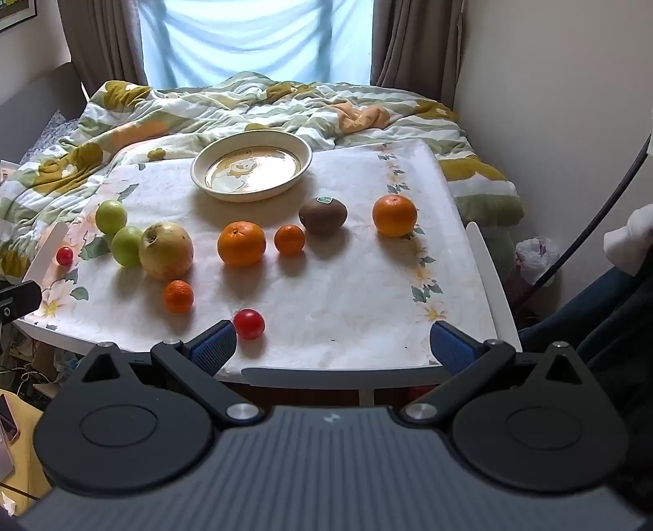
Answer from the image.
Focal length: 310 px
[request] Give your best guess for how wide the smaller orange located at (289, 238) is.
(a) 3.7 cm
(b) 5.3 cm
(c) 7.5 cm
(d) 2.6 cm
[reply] a
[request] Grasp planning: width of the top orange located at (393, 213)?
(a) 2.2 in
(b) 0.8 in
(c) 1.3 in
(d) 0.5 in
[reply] a
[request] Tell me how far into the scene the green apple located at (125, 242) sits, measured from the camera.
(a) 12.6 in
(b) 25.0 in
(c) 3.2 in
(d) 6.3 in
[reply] a
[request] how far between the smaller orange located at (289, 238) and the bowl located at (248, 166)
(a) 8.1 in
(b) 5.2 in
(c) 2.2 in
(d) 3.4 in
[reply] a
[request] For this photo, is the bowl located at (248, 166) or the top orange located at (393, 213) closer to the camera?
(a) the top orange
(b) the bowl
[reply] a
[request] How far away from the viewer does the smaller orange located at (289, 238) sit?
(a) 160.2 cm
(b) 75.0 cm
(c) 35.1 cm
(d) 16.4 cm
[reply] c
